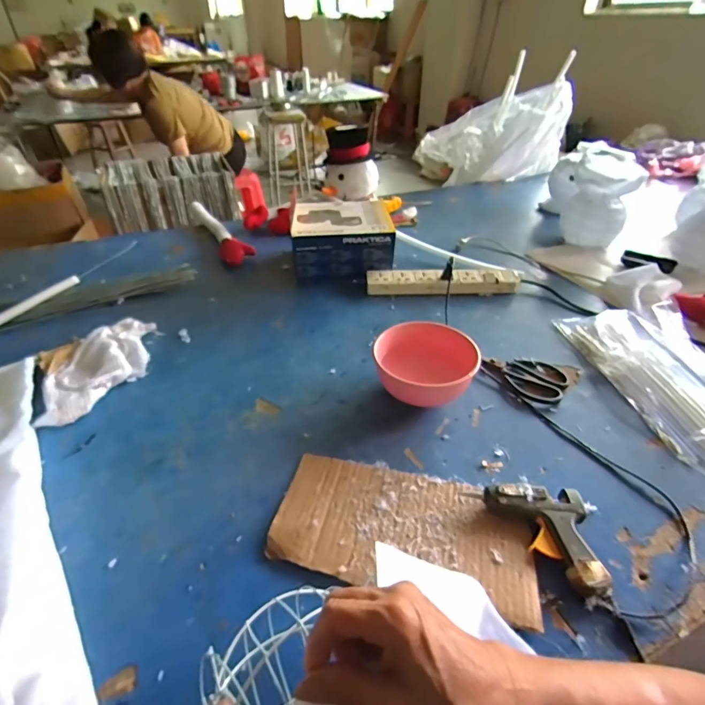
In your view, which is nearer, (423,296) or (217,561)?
(217,561)

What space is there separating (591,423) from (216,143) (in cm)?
216.9

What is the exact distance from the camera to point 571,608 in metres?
0.411

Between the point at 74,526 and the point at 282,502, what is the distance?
23.2 centimetres

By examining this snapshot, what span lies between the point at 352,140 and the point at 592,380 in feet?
2.920

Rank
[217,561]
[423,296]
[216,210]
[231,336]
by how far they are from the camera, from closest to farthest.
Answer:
[217,561], [231,336], [423,296], [216,210]

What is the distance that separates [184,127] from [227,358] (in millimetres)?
1775

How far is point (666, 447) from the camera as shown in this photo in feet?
1.842

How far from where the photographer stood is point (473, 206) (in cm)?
126.3

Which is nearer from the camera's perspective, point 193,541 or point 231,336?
point 193,541

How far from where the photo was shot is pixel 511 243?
1105mm

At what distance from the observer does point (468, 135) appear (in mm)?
1399

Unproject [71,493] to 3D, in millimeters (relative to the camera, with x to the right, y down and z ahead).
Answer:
(-338, 170, 512)

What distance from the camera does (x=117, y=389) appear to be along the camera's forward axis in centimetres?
65.8

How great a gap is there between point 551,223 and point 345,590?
1142mm

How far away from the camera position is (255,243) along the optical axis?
109.7 centimetres

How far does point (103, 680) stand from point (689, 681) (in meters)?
0.449

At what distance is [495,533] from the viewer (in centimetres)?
46.7

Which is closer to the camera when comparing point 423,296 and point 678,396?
point 678,396

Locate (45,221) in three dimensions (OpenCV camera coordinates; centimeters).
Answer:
(-154.3, -66.0, 213.7)

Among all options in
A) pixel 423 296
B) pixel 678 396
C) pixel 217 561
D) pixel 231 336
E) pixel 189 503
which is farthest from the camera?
pixel 423 296

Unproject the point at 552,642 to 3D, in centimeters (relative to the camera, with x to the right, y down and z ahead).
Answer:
(18.1, 26.2, 38.5)

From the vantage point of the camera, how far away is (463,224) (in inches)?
46.41
